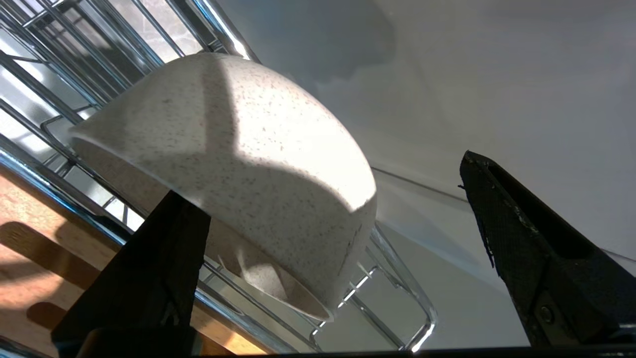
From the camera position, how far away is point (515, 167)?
208mm

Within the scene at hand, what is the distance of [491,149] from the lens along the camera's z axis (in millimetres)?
212

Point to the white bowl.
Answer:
(238,169)

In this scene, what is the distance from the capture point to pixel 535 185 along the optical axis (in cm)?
20.7
